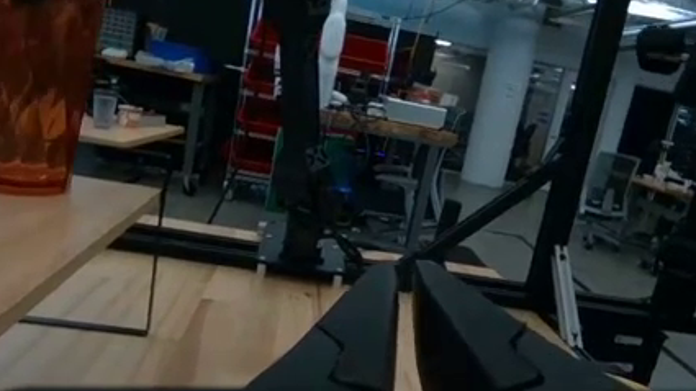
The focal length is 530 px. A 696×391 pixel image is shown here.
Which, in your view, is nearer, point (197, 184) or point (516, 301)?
point (516, 301)

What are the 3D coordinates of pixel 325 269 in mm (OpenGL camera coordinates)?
(-31, -103, -745)

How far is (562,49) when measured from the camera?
4.85 m

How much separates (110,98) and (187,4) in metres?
1.96

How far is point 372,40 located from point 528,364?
4164 mm

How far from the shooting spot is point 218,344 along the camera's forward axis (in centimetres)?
53.7

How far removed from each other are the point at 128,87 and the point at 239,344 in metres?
3.56

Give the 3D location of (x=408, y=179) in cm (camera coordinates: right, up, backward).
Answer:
(33.0, 8.8, -286.1)

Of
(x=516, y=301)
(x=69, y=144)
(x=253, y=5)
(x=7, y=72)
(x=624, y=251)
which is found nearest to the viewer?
(x=7, y=72)

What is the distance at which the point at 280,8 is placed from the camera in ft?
2.11

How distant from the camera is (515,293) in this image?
2.645ft

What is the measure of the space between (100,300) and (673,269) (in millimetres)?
822

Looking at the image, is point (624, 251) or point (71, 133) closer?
point (71, 133)

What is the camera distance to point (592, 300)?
811 mm

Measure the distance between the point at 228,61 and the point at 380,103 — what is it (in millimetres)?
1718

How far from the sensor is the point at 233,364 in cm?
50.4

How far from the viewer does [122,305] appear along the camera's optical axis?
0.58 m

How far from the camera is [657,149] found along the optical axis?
15.134 feet

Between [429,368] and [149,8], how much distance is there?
4195 millimetres

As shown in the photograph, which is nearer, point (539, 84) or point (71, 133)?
point (71, 133)

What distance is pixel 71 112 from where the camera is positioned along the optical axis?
425mm

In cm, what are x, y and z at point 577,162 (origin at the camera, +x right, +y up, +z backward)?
(33.0, 4.7, -74.9)

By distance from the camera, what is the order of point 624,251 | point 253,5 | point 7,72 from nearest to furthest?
point 7,72
point 253,5
point 624,251
